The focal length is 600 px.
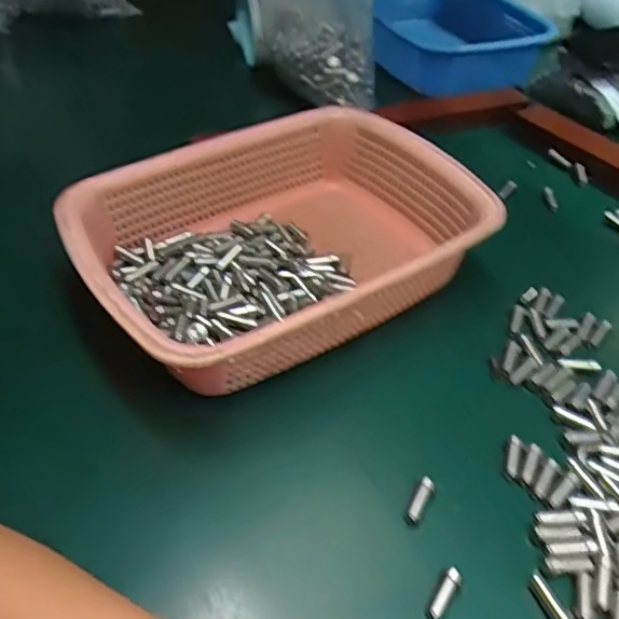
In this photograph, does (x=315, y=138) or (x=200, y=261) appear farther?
(x=315, y=138)

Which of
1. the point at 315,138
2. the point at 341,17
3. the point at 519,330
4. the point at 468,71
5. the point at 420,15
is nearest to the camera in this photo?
the point at 519,330

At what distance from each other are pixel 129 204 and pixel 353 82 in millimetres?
336

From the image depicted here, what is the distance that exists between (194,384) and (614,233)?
0.413 m

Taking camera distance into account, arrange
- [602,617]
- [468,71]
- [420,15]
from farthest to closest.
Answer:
1. [420,15]
2. [468,71]
3. [602,617]

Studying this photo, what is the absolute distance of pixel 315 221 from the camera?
1.898 feet

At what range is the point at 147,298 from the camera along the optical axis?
42.7 cm

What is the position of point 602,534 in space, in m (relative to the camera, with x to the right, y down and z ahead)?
(0.166, 0.128, 0.341)

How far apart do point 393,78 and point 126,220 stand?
0.404 metres

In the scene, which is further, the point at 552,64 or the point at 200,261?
the point at 552,64

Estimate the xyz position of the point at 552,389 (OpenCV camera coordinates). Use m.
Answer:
(0.170, 0.056, 0.420)

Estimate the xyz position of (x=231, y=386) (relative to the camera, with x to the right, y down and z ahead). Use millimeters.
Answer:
(-51, 50, 394)

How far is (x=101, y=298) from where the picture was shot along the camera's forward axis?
0.354 m

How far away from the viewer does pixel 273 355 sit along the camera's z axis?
1.290 feet

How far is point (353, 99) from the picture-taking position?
71.0 cm

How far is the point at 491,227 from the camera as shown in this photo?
441 millimetres

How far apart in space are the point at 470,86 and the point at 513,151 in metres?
0.162

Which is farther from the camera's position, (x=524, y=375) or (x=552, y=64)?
(x=552, y=64)

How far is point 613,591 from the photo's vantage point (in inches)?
12.51

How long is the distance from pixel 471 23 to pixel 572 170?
1.437 feet

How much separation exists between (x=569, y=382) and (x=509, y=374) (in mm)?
42

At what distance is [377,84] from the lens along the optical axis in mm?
728

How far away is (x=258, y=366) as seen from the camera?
39.2 centimetres
